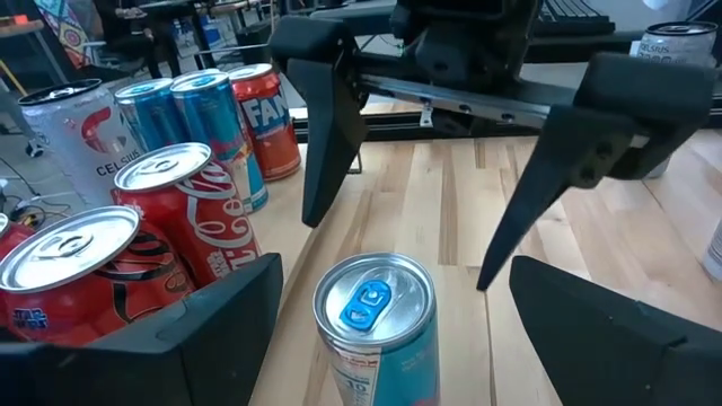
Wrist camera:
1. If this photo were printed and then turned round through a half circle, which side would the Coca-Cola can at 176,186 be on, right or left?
Right.
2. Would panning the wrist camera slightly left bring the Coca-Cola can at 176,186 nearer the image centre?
Yes.
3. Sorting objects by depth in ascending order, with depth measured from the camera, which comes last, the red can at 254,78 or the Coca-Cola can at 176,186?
The red can.
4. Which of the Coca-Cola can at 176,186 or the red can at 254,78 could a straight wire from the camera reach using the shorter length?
The Coca-Cola can.
